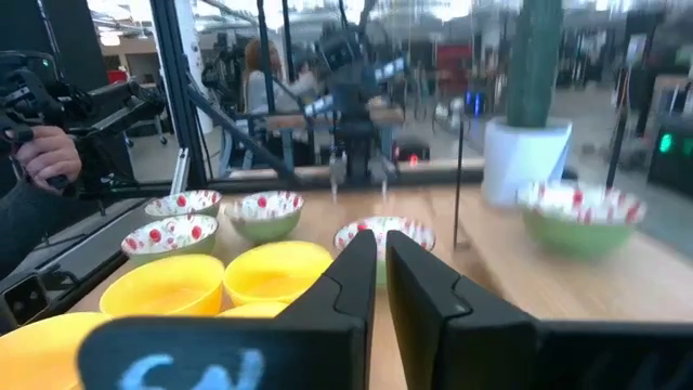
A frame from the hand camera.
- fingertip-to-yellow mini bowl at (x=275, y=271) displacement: Left 102 mm, then down 203 mm, then forward 301 mm
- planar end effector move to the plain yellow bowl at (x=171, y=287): Left 231 mm, then down 212 mm
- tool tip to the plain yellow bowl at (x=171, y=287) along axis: 277 mm
